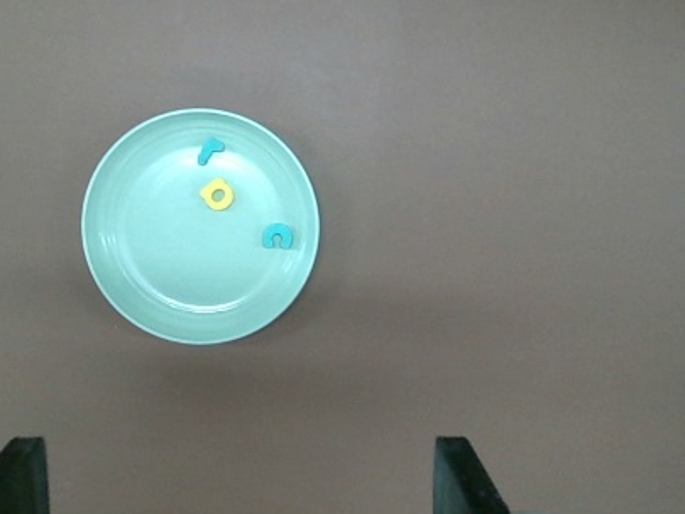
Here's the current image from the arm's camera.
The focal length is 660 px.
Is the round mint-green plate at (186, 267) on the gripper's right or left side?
left
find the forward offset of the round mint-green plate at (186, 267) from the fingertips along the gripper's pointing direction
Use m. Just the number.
0.406
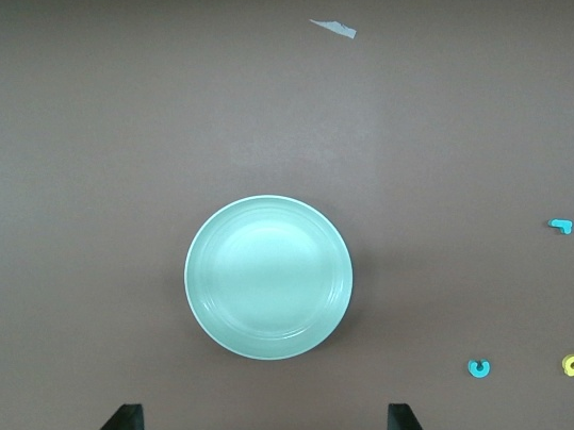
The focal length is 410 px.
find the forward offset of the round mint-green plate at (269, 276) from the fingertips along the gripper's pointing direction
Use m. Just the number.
0.346
